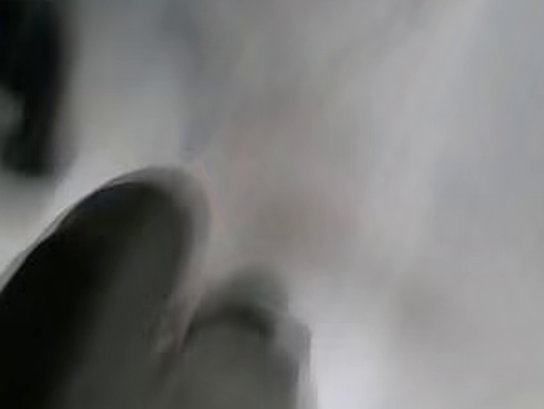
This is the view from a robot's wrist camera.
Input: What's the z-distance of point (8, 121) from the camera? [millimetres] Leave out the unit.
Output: 593
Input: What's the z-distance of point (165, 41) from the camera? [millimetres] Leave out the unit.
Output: 580
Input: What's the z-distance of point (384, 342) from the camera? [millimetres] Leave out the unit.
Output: 611
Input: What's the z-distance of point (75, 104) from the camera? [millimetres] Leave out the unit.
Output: 590
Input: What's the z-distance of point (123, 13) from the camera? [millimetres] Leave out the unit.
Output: 578
